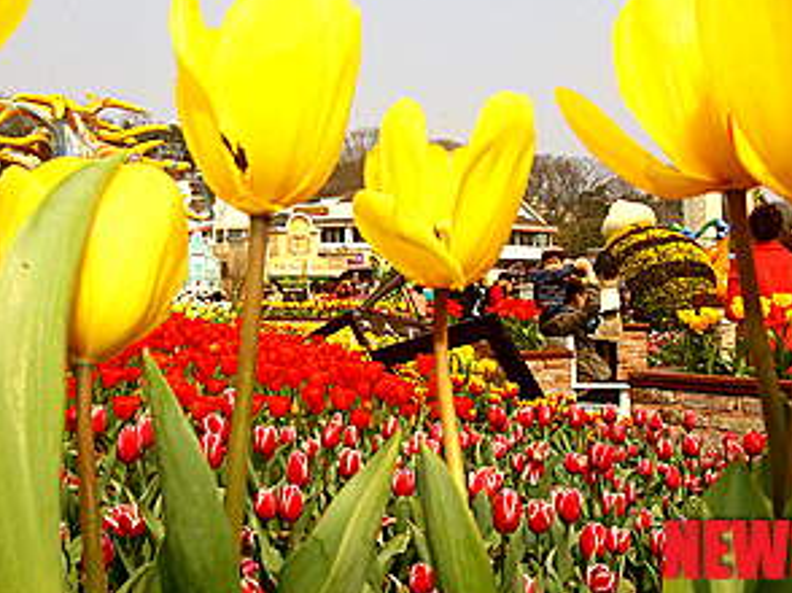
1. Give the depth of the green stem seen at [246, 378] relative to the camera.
0.294 m.
